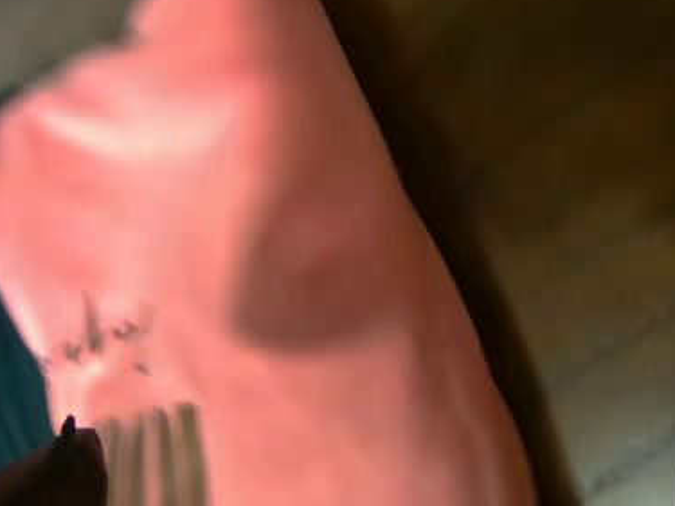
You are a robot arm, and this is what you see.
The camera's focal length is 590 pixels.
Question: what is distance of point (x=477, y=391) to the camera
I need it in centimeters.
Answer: Looks like 10.3 cm.

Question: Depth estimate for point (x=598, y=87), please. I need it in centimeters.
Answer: Roughly 9.2 cm from the viewpoint.

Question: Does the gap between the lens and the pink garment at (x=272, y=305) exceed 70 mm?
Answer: Yes

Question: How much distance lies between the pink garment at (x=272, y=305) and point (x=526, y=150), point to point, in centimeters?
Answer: Just about 5.5 cm.

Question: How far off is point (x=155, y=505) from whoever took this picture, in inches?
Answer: Looks like 5.2 in.

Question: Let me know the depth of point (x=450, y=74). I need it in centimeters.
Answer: That's 11.1 cm.

